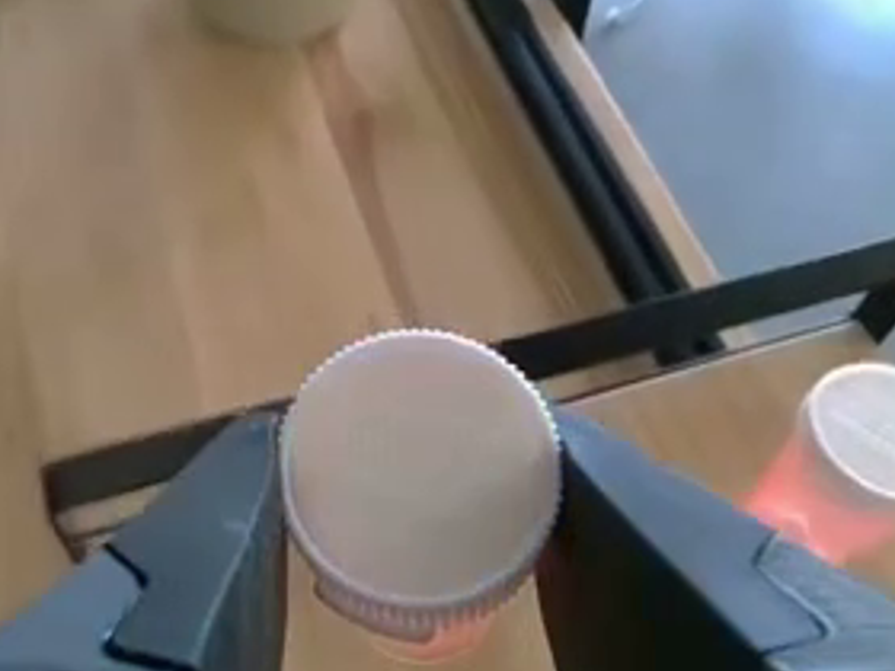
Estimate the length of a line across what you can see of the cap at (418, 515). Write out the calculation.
Actual size ≈ 2.8 cm
Edges: (418, 330), (418, 640)
Size in pixels = 640 - 330 = 310 px
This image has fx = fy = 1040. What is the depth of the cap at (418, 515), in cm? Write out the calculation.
Distance = focal length × actual size / size in pixels = 1040 × 2.8 / 310 = 9.4 cm
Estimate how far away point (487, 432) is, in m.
0.09
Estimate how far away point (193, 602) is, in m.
0.07
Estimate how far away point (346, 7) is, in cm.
53.7
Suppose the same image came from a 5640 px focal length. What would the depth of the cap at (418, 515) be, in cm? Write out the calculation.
Distance = focal length × actual size / size in pixels = 5640 × 2.8 / 310 = 50.9 cm
